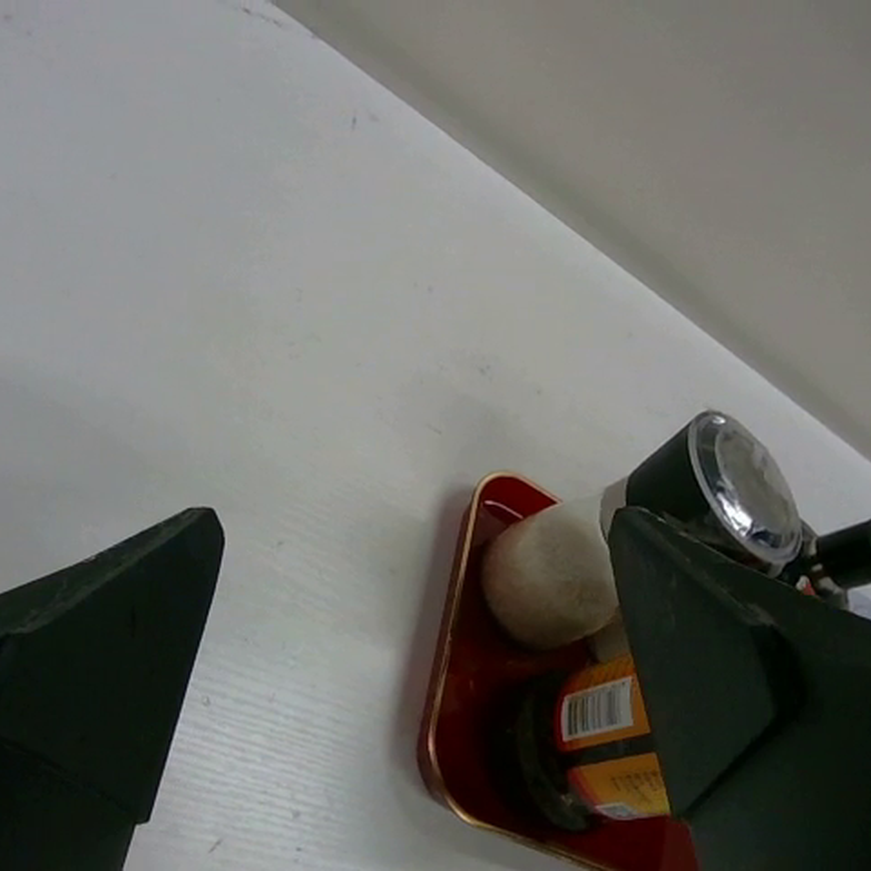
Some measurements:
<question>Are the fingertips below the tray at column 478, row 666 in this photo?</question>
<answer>no</answer>
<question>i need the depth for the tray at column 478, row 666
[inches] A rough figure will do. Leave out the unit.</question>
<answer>13</answer>
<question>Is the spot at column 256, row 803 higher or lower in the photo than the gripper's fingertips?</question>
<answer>lower</answer>
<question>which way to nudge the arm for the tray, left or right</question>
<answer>right</answer>
